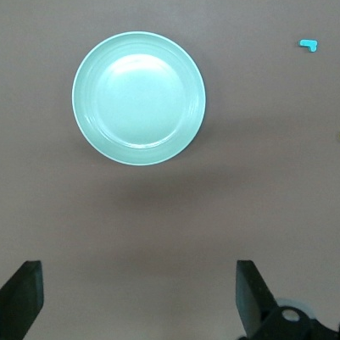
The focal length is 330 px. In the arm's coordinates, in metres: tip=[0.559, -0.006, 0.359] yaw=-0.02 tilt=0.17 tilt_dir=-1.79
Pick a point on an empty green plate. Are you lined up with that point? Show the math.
Empty green plate: pixel (139, 98)
Where the gripper would land: (161, 126)
Offset right in the image: about -0.034 m
Offset up in the image: about 0.043 m
Image right, in the arm's axes = (cos(yaw), sin(yaw)) = (cos(-0.02), sin(-0.02)) = (1.000, -0.020)
Image up, in the arm's axes = (-sin(yaw), cos(yaw)) = (0.020, 1.000)
Move = offset right * image right + offset up * image up = -0.034 * (1.000, -0.020) + 0.043 * (0.020, 1.000) = (-0.033, 0.044) m
Target = tip + move = (0.559, -0.006) + (-0.033, 0.044) = (0.526, 0.038) m
Length of the move = sqrt((-0.033)^2 + 0.044^2) = 0.055 m
Lined up (within 0.02 m)? 0.055 >= 0.02, so no
